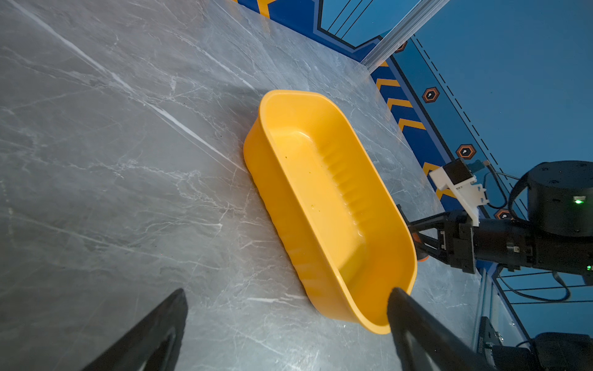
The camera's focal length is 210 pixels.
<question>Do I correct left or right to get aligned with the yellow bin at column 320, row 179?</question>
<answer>Right.</answer>
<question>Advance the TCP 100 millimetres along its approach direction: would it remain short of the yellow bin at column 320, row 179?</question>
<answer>Yes.</answer>
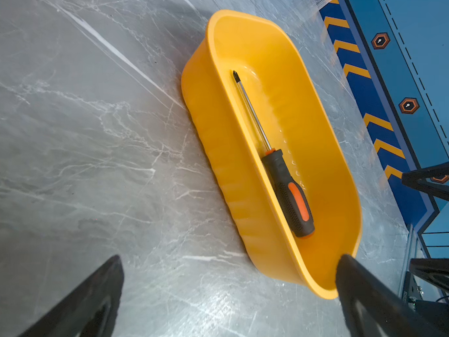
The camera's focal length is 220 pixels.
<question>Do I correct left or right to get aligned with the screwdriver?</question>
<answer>Right.</answer>
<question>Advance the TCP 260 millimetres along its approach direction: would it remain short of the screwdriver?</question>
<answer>No.</answer>
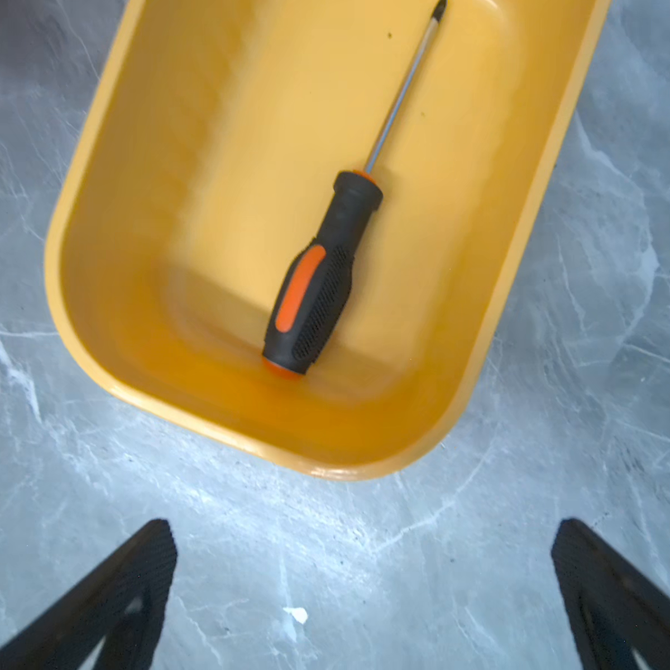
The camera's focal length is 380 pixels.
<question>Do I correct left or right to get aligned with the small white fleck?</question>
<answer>Left.</answer>
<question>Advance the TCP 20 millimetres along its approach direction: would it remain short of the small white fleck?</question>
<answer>Yes.</answer>
